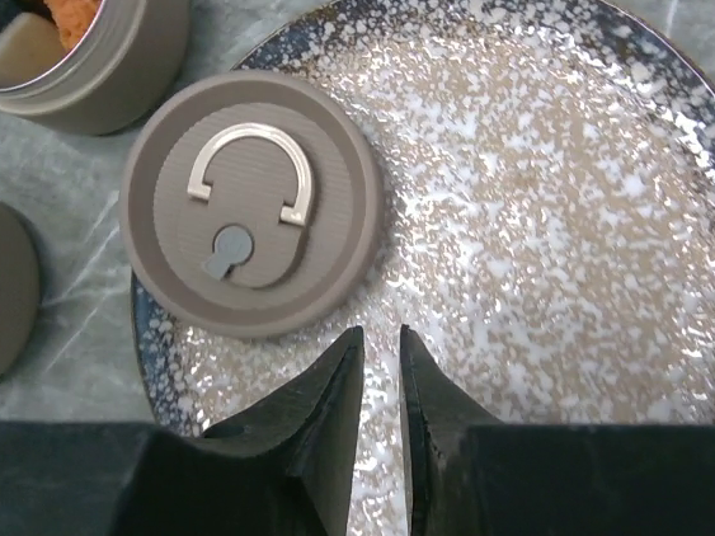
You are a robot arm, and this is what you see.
Relative to the speckled plate at (583, 255), tell me if the lid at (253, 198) is right or left in the image. Format: JSON Answer: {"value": "left"}
Is the lid too broad to fit between fingers with a 3 inches opening? Format: JSON Answer: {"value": true}
